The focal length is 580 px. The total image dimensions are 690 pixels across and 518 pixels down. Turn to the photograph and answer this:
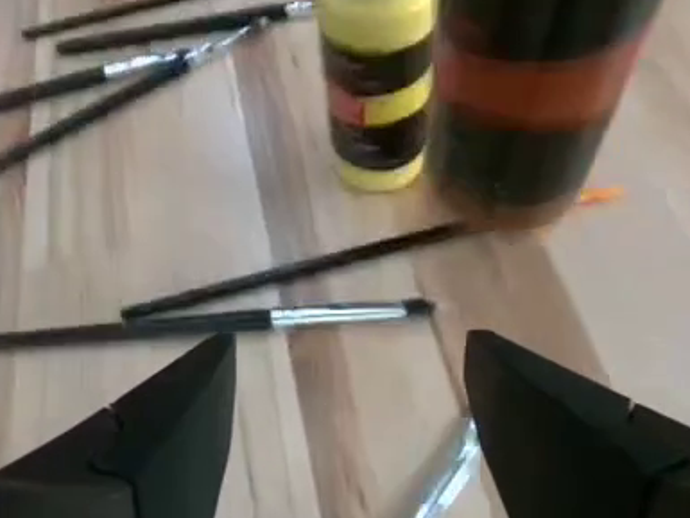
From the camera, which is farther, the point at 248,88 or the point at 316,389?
the point at 248,88

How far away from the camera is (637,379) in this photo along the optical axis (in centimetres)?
17.0

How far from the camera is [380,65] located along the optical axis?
15.4 centimetres

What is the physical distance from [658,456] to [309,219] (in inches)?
5.90

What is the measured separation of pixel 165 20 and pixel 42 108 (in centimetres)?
6.9

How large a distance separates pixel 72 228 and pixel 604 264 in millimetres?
183

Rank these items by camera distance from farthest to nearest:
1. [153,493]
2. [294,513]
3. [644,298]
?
[644,298] → [294,513] → [153,493]

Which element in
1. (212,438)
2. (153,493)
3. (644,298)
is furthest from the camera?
(644,298)

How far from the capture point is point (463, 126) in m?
0.162

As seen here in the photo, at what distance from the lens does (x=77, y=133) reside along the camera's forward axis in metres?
0.228

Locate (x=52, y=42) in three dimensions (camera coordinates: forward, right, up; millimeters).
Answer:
(257, -135, 100)

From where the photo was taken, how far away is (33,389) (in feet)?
0.577

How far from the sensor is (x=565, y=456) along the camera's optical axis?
0.246 ft

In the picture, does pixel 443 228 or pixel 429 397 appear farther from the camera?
pixel 443 228

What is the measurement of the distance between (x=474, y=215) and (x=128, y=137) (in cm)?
13.7

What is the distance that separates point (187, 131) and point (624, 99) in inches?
6.54

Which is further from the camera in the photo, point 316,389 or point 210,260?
point 210,260

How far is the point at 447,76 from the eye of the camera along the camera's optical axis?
0.153 meters

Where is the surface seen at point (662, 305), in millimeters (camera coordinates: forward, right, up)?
(181, 95, -14)

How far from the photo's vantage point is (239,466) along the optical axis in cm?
16.2

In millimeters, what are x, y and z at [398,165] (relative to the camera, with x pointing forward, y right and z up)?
(193, 17, 31)

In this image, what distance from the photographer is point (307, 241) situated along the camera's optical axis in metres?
0.198

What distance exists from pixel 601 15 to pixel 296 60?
0.470 ft
